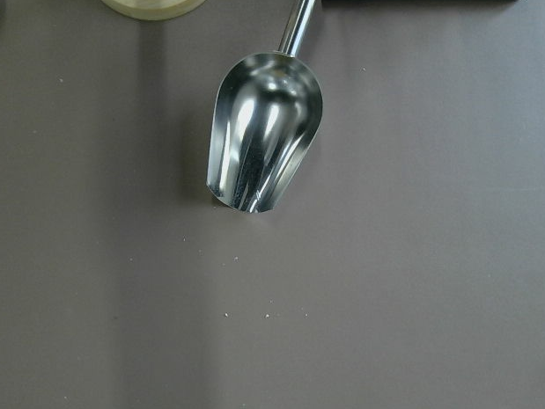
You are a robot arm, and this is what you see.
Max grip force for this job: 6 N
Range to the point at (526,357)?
About 0.394 m.
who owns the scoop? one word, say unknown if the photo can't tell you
Unknown
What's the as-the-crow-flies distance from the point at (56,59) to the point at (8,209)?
roughly 0.156 m
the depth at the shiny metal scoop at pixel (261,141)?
Depth: 0.380 m.
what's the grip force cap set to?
6 N
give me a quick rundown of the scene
A shiny metal scoop lies on a plain grey-brown surface with its handle running off the top of the frame. Part of a pale yellowish round object shows at the top left, and a dark edge shows at the top right. A few tiny light specks are scattered on the otherwise bare surface.
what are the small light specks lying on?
They're on the flat grey-brown surface.
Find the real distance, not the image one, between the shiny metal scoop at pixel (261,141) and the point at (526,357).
Roughly 0.332 m in a straight line.
